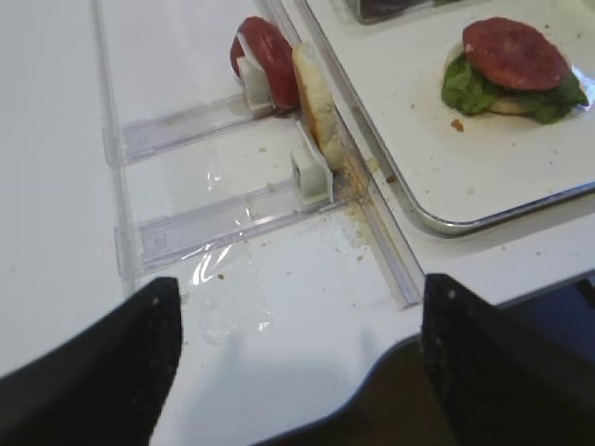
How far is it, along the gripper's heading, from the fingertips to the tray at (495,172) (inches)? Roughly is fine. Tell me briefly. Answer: Approximately 8 inches.
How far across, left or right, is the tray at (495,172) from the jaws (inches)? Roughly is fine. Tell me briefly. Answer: Approximately 6 inches right.
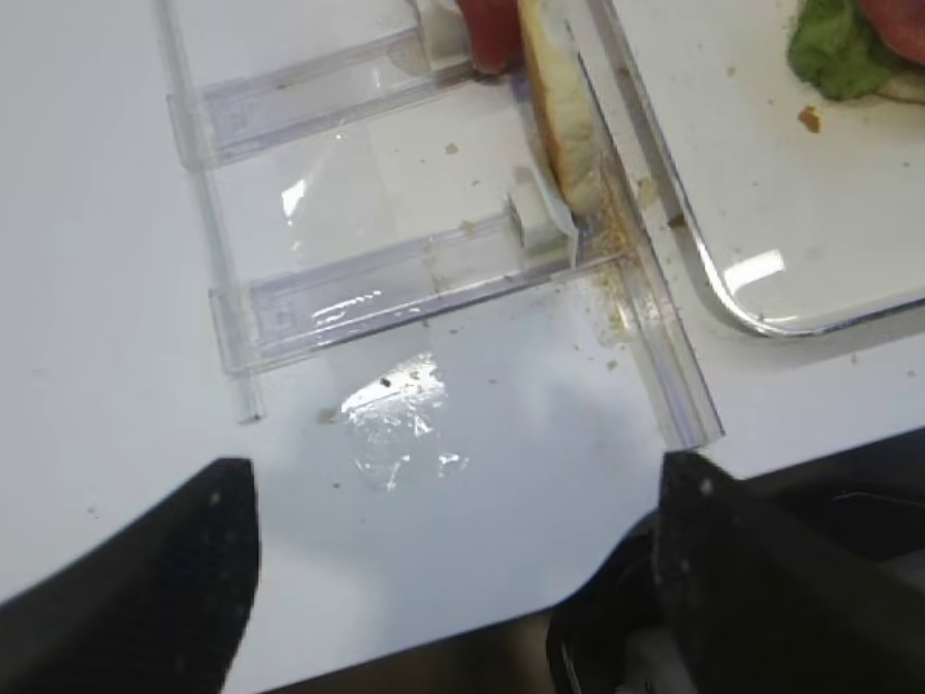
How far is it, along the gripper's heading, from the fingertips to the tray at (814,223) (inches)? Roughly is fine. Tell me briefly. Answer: Approximately 8 inches.
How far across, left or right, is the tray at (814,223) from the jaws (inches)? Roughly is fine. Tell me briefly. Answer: Approximately 6 inches right.
